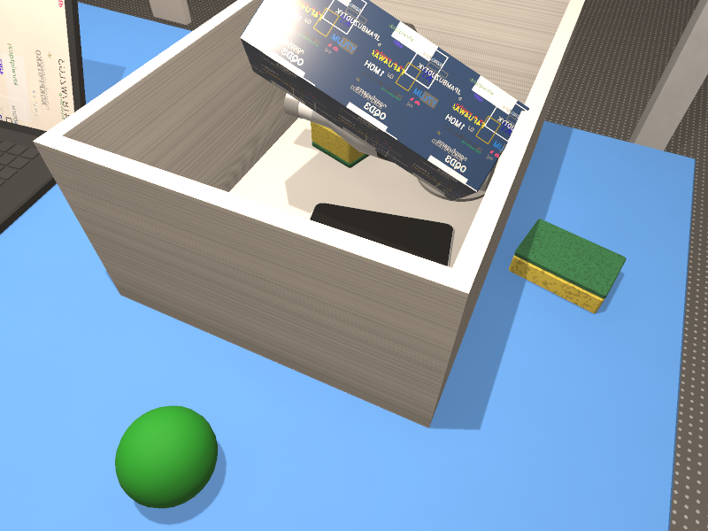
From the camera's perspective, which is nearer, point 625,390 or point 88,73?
point 625,390

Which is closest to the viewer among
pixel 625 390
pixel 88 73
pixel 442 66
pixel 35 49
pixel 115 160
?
pixel 115 160

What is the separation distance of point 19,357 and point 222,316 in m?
0.181

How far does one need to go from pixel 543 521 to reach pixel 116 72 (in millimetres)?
752

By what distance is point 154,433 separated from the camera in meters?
0.318

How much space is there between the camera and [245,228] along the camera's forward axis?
0.303 m

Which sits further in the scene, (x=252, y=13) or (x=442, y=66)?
(x=252, y=13)

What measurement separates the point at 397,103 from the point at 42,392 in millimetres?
356

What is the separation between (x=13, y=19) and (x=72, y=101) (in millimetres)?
101

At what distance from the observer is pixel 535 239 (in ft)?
1.565

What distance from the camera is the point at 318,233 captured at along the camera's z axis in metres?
0.285

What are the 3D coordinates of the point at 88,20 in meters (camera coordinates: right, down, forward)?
(-0.432, -0.399, 0.828)

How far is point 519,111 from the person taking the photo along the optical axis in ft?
1.198

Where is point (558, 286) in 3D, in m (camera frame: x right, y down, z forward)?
(0.186, 0.019, 0.461)

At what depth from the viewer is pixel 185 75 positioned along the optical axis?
433 millimetres

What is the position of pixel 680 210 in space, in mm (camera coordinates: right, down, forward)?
(351, -60, 547)

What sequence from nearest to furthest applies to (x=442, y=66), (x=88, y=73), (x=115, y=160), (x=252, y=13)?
(x=115, y=160), (x=442, y=66), (x=252, y=13), (x=88, y=73)

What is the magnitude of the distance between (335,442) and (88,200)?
0.828 ft

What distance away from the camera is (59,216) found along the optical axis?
534mm

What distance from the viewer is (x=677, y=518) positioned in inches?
43.55

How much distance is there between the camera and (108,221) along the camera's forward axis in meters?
0.374

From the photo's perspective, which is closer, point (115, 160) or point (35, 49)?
point (115, 160)

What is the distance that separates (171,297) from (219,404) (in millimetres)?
98
